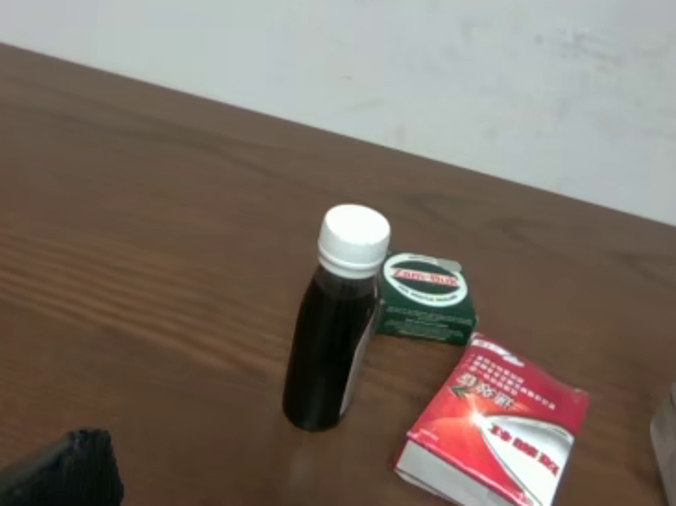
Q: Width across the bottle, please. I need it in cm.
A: 3.4cm
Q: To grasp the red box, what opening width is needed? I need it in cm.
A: 6.6cm
